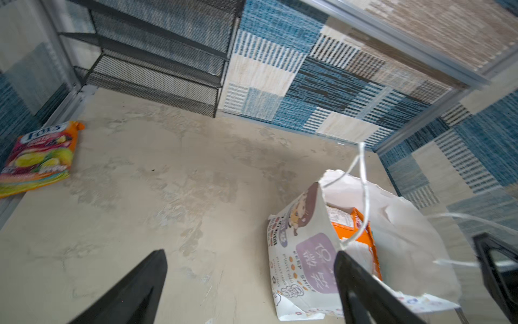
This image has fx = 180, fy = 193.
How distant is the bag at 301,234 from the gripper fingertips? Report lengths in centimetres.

roughly 21.5 centimetres

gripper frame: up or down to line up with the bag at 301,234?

down

